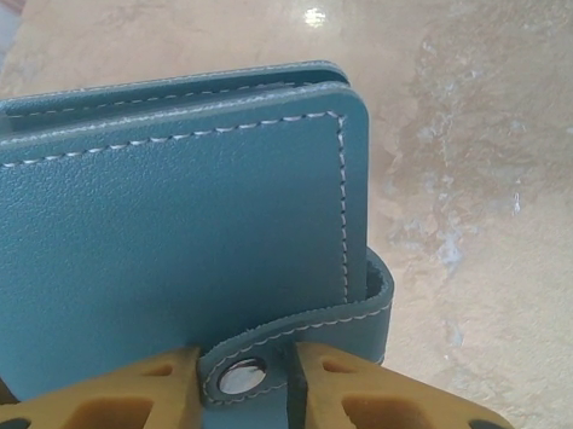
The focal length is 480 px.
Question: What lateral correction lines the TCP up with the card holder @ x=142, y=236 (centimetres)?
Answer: left: 1.6 centimetres

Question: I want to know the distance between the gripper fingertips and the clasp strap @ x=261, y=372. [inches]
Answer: 0.2 inches

